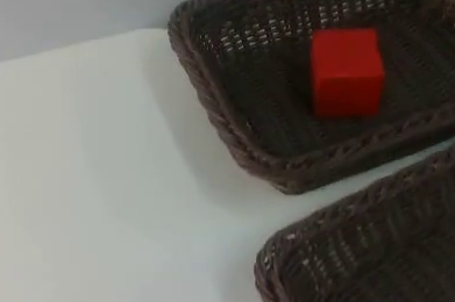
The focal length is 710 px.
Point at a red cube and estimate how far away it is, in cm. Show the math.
Location: (347, 62)
Edges: (347, 30), (350, 117)
Size in the image = √((350 − 347)² + (117 − 30)²) = 87 px
Actual size ≈ 6.7 cm
Distance = focal length × actual size / size in the image = 710 × 6.7 / 87 = 54.7 cm
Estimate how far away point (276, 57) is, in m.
0.611
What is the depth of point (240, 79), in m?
0.595
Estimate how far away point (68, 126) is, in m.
0.580
